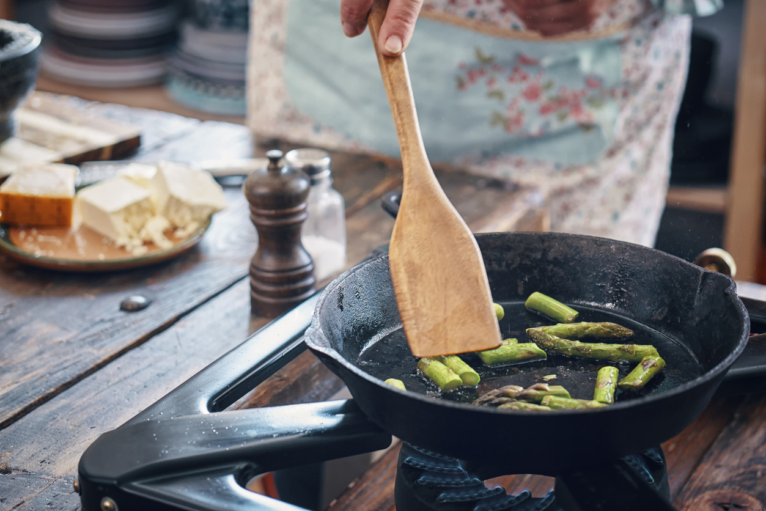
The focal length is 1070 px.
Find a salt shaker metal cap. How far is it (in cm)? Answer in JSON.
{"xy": [310, 162], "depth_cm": 84.3}
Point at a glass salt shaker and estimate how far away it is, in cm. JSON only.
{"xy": [321, 212], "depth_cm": 86.1}
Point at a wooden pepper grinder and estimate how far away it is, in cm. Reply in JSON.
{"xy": [278, 238], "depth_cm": 78.6}
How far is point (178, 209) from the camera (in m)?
0.888
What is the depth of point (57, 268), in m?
0.830
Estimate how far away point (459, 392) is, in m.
0.646
